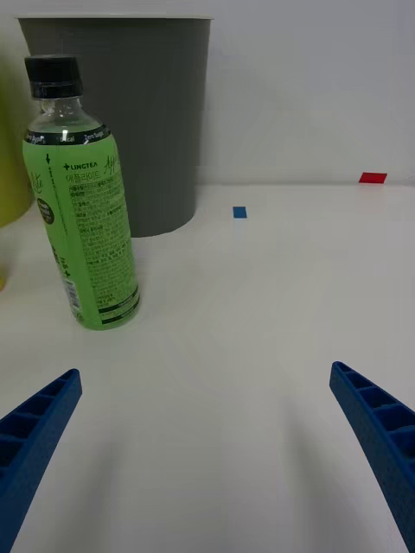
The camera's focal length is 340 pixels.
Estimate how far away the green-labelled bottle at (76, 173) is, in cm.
25.0
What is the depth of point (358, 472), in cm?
20.9
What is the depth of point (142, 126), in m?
0.350
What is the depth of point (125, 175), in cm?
38.0
